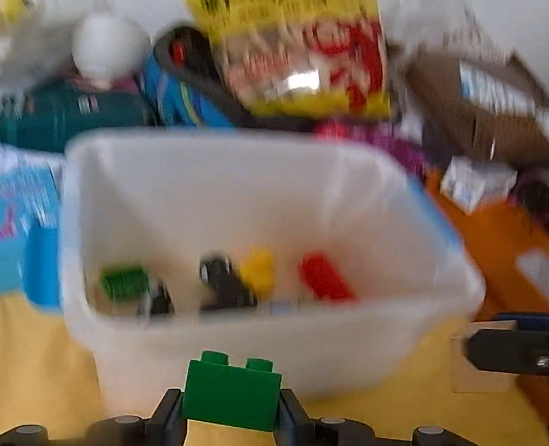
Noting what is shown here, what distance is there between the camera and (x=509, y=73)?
604 millimetres

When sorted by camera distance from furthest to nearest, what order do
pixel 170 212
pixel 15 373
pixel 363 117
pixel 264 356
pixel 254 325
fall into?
pixel 363 117 > pixel 170 212 > pixel 15 373 > pixel 264 356 > pixel 254 325

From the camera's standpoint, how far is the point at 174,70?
48.5cm

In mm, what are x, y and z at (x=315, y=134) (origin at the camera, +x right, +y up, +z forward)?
(53, 113, 561)

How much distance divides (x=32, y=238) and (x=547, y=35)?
32.29 inches

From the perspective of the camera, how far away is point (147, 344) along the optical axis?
194 millimetres

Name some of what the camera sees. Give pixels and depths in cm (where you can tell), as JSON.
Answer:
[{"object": "red brick", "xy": [327, 275], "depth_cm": 42.7}, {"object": "green toy brick", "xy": [231, 394], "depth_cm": 12.7}, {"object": "light blue carton", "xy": [14, 233], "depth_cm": 31.3}, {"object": "white plastic bin", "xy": [446, 293]}, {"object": "teal box", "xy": [38, 125], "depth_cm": 41.5}, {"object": "yellow brick", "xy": [258, 268], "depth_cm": 40.9}]

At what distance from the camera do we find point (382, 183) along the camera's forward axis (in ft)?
1.27

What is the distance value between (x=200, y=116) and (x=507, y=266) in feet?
1.23

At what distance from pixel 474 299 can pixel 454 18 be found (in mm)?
540

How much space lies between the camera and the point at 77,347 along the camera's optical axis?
0.31 metres

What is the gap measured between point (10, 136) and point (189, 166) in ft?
0.73

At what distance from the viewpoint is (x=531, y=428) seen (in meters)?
0.35

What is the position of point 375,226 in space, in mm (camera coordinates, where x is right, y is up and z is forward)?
(91, -2, 395)

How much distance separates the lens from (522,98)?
0.56 meters

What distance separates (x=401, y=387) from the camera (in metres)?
0.37

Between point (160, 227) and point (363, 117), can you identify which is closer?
point (160, 227)
